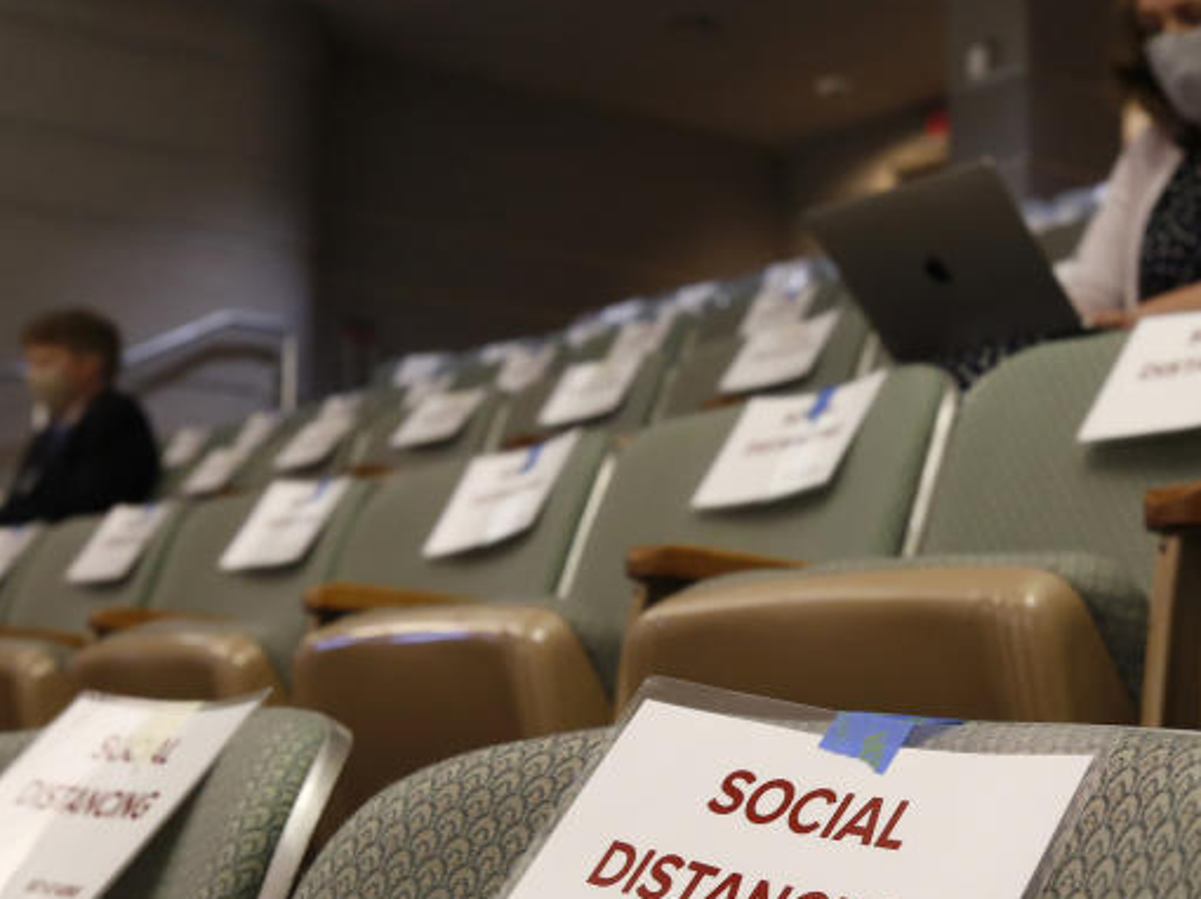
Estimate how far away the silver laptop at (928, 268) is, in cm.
179.2
